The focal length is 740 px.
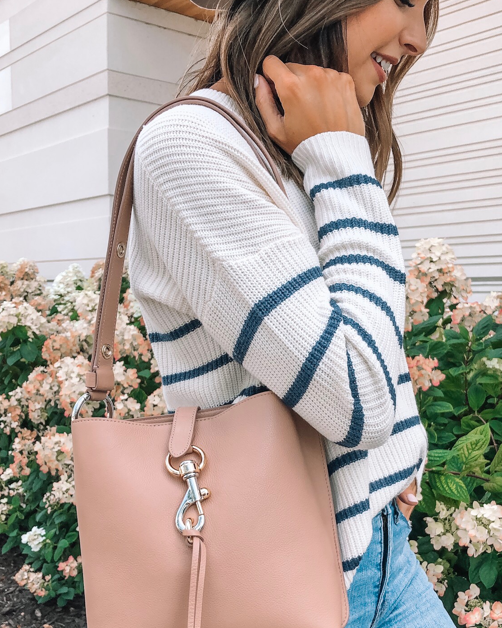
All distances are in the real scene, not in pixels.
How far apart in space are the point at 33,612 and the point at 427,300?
2.24 meters

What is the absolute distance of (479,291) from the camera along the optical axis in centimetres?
387

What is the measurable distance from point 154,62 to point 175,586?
16.5 feet

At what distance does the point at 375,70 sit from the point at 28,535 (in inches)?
107

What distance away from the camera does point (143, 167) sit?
95cm

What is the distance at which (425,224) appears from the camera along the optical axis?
163 inches

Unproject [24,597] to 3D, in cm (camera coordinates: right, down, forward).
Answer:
(-105, 132, 342)

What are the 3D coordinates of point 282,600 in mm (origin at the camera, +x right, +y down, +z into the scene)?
(37, 335, 845)

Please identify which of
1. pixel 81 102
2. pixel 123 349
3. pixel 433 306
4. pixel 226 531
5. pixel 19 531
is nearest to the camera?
pixel 226 531

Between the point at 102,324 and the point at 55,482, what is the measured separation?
2465 millimetres

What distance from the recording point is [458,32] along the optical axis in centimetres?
393

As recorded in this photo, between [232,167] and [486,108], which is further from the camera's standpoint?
[486,108]

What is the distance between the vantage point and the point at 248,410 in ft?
2.90

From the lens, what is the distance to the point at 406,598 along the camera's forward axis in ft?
3.60

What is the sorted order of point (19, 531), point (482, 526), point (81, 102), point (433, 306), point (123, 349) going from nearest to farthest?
1. point (482, 526)
2. point (433, 306)
3. point (123, 349)
4. point (19, 531)
5. point (81, 102)

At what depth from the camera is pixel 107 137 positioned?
5.17m

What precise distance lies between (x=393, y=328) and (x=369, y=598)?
0.40 m

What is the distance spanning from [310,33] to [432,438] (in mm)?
1378

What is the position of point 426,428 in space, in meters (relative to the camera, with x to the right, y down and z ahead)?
(0.53, 0.34, 2.20)

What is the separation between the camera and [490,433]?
1969 mm

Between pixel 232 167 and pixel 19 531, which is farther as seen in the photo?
pixel 19 531

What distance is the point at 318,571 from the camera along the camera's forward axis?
0.86 meters

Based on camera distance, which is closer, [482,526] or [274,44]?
[274,44]
